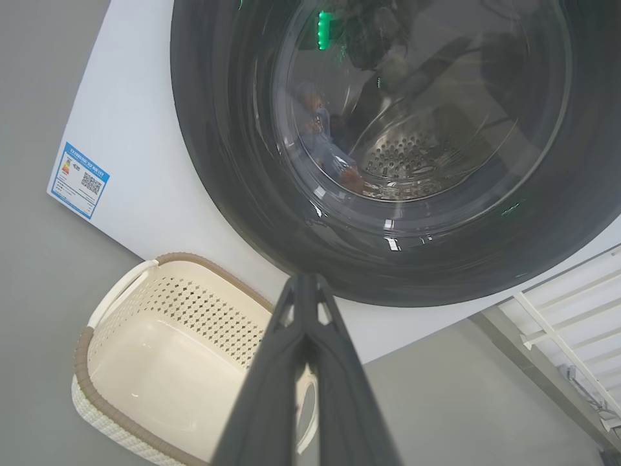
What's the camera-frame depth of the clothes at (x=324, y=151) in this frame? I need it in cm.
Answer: 42.2cm
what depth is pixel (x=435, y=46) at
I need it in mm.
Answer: 341mm
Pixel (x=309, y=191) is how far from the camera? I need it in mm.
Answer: 436mm
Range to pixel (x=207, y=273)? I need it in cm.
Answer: 48.9cm
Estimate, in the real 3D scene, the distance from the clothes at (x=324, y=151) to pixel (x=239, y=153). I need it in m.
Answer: 0.110m
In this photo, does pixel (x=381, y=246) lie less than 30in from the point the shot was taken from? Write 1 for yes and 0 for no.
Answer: 1
